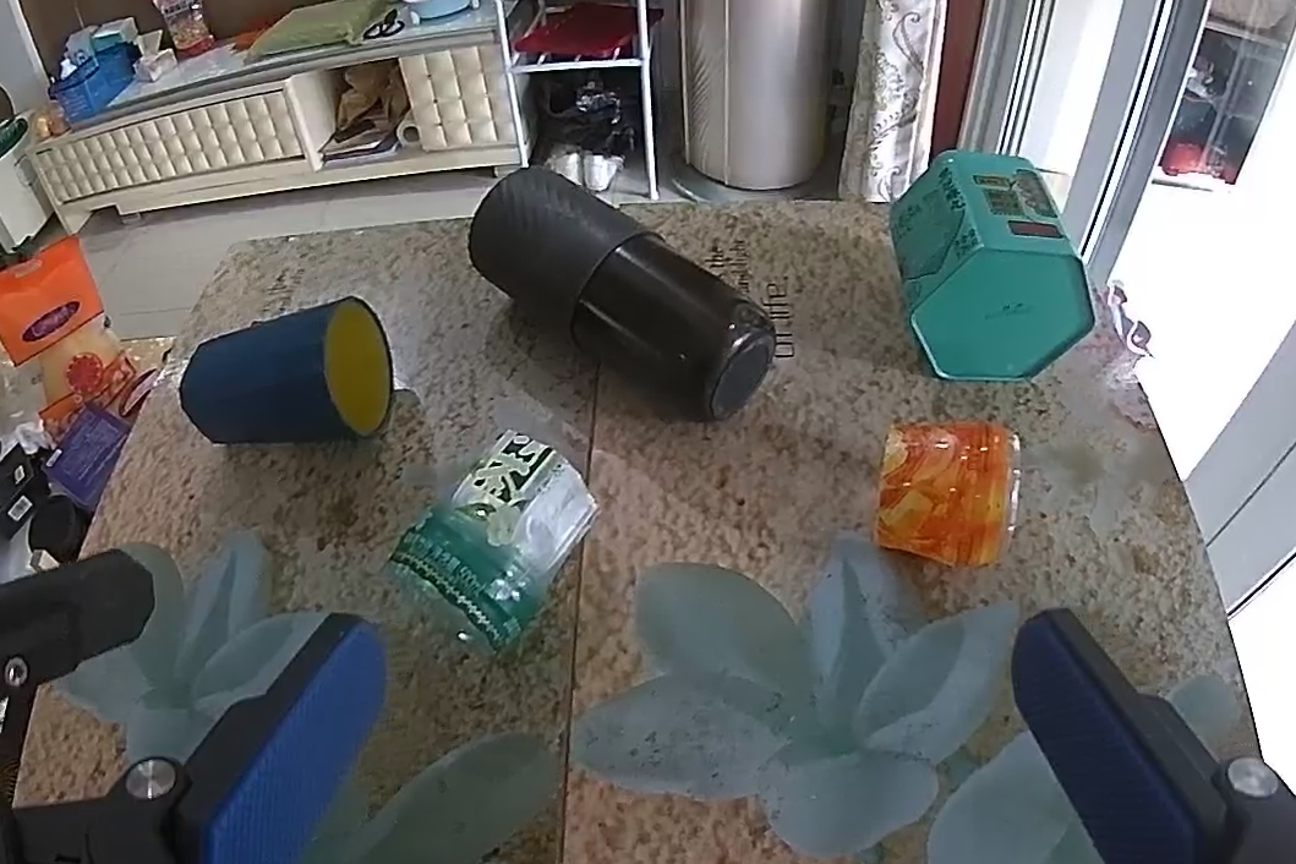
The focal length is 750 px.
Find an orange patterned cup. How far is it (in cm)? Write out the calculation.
Position in the image: (951, 484)
Endpoints: (941, 562), (955, 423)
Size in pixels = √((955 − 941)² + (562 − 423)²) = 140 px
Physical size ≈ 6.1 cm
Depth = focal length × physical size ÷ size in pixels = 750 × 6.1 ÷ 140 = 32.7 cm
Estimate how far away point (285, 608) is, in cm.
32.9
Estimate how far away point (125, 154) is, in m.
1.703
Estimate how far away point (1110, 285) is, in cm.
113.1
